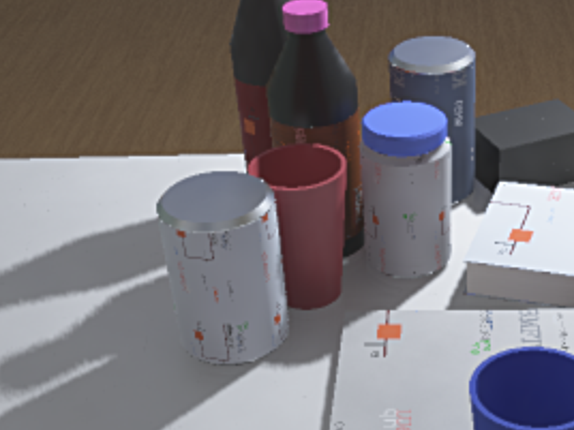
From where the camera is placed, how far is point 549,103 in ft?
3.062

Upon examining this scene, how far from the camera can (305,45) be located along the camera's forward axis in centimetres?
77.1

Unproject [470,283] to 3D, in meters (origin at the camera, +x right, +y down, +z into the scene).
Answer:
(0.129, 0.048, 0.778)

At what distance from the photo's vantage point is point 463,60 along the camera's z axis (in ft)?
2.743

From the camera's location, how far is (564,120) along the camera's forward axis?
2.964ft

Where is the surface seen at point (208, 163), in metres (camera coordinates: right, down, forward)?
(-0.067, -0.044, 0.991)

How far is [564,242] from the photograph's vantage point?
0.777 m

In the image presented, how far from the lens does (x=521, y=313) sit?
73.5 centimetres

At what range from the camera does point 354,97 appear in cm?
79.1

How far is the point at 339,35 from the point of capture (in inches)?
116.11

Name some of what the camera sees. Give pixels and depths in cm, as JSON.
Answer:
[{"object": "book", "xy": [433, 364], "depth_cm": 69.7}]
